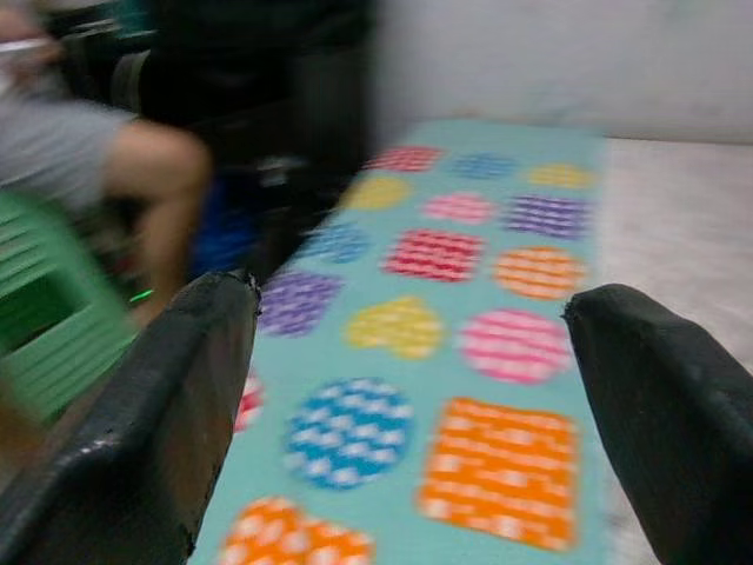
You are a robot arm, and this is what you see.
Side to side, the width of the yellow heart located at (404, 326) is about 119 millimeters.
